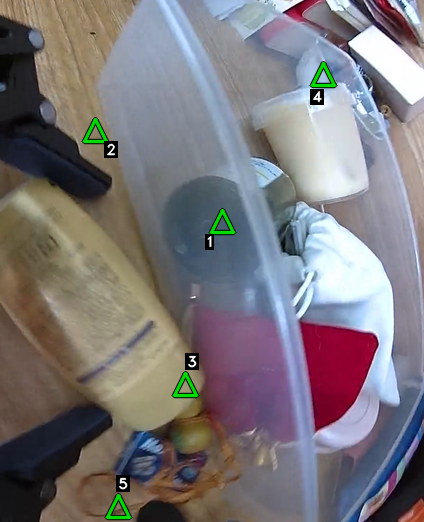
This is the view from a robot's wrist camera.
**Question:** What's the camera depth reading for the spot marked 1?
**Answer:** The distance between the lens and the spot marked 1 is 80mm.

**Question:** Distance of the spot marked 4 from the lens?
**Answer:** The depth of the spot marked 4 is 175mm.

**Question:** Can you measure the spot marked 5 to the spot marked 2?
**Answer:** The Euclidean distance from the spot marked 5 to the spot marked 2 measures 190mm.

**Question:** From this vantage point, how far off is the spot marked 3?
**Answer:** The z-distance from the camera to the spot marked 3 is 105mm.

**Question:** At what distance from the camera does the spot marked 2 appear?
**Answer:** The estimated depth of the spot marked 2 from the camera is 122mm.

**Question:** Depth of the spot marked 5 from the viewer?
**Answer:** Measured from the camera, the spot marked 5 is 103mm away.

